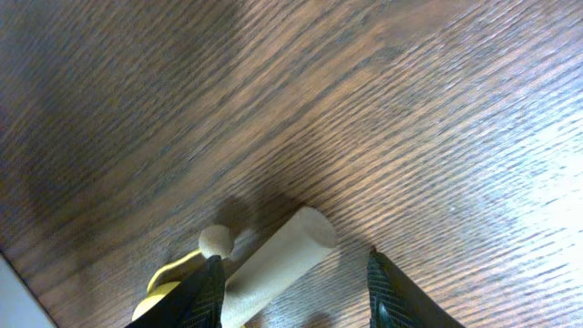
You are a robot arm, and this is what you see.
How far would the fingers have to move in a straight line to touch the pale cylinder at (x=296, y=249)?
approx. 1.6 cm

